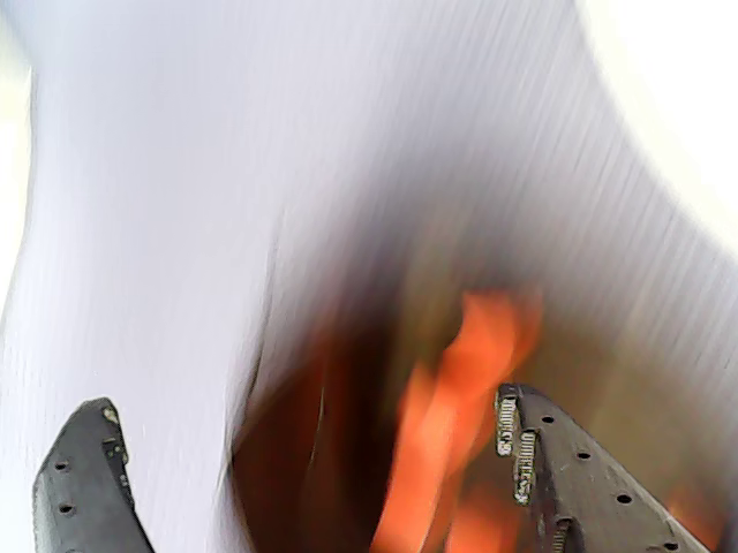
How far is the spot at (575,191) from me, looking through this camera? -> 0.236 m
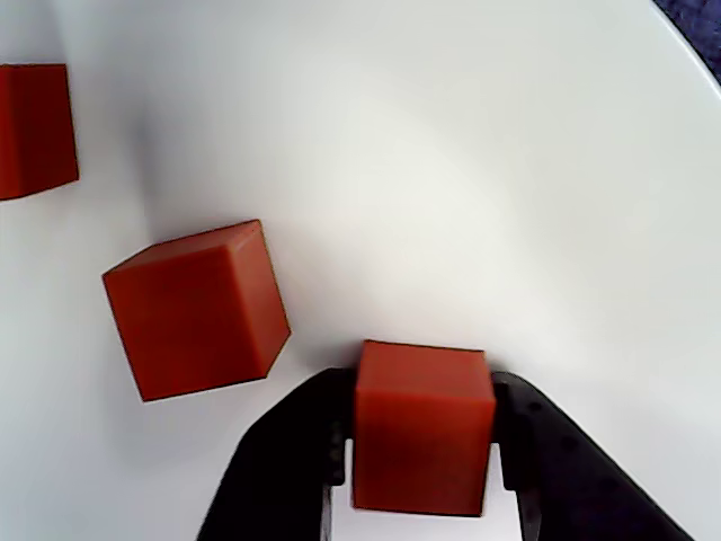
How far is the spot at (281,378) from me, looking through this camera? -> 0.105 m
